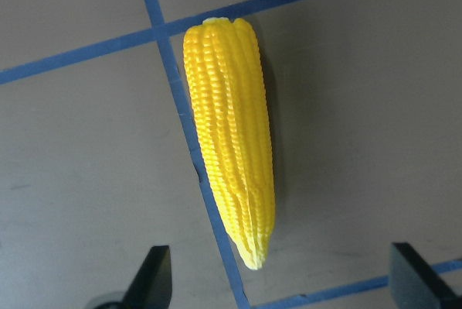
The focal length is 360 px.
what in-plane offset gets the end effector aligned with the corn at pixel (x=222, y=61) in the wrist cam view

You'd go 1.1in left and 3.5in up.

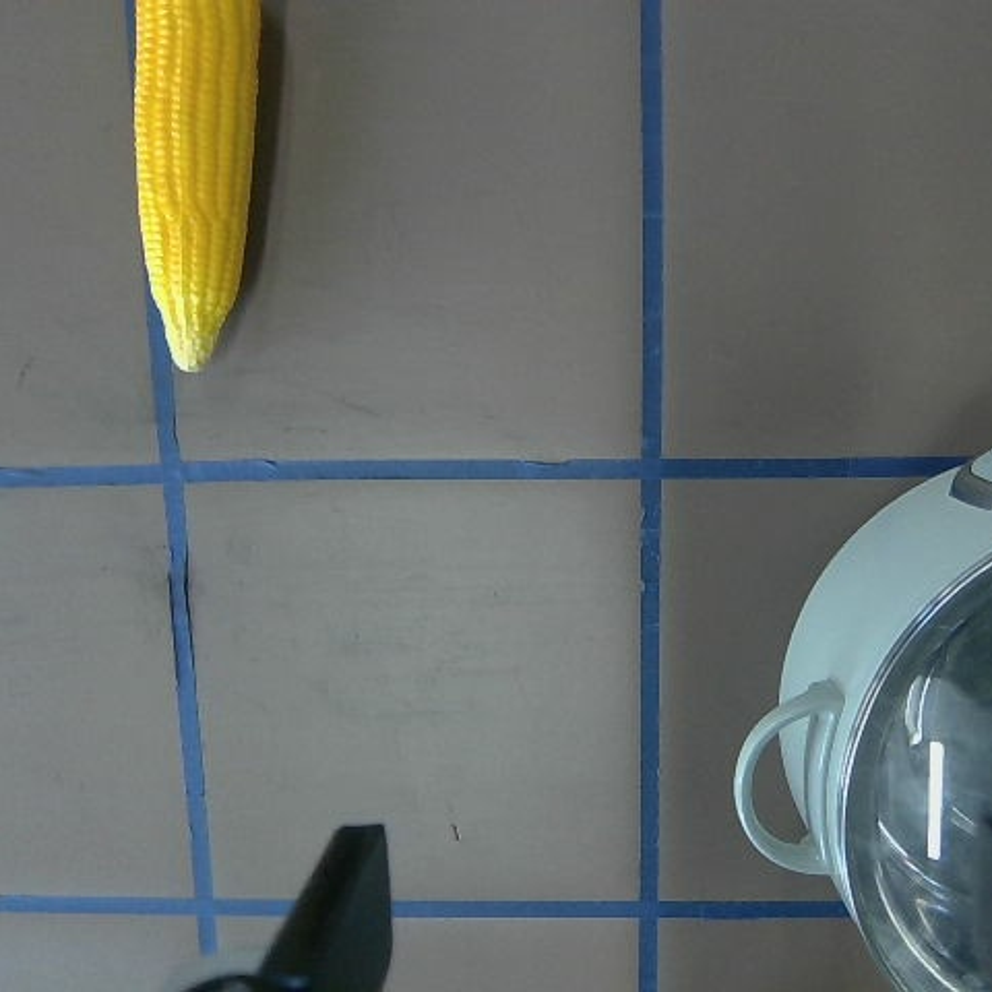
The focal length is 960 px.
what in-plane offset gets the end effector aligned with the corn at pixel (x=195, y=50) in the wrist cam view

You'd go 7.3in left and 8.7in up.

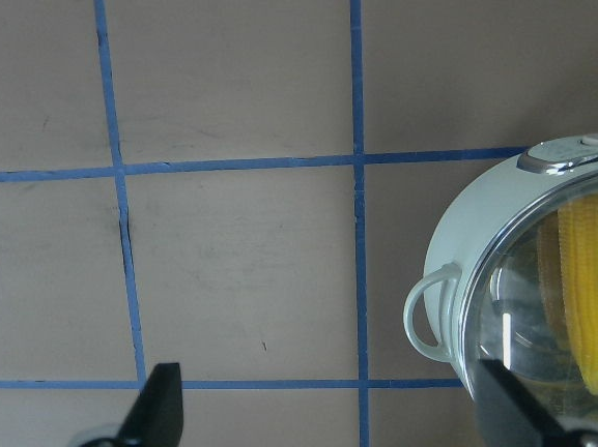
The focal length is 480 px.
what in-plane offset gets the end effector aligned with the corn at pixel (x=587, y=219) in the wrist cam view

You'd go 8.7in right and 0.8in up.

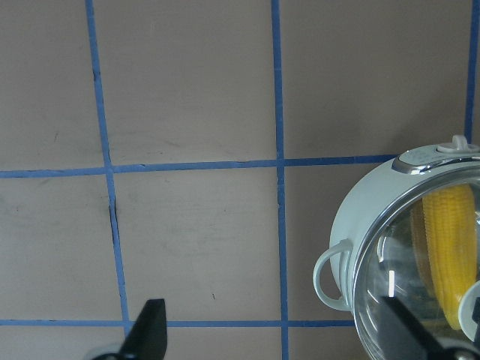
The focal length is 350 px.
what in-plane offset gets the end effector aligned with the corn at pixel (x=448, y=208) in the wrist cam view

You'd go 8.2in right and 0.2in up.

